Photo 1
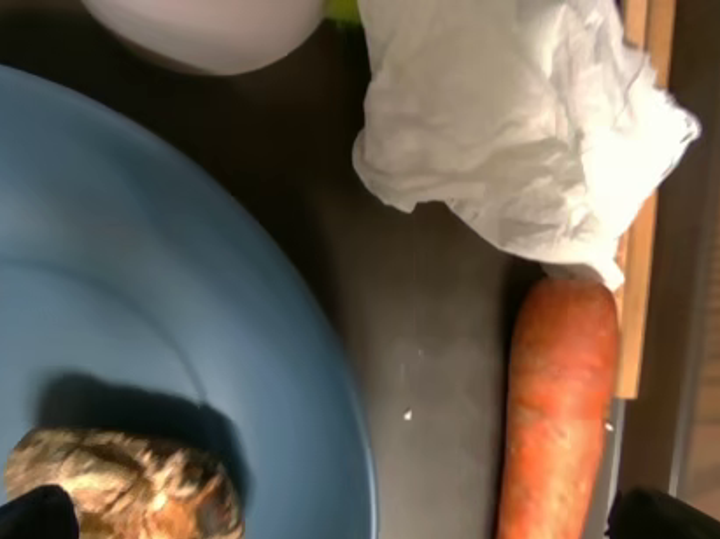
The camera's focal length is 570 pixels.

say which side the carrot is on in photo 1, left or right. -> Right.
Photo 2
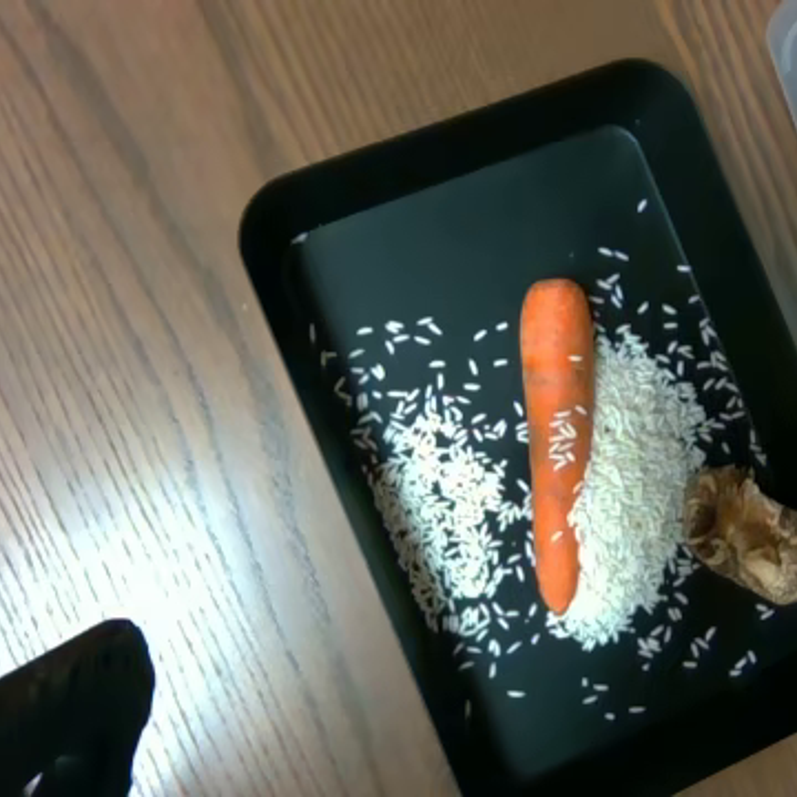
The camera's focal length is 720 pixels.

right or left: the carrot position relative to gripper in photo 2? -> Right.
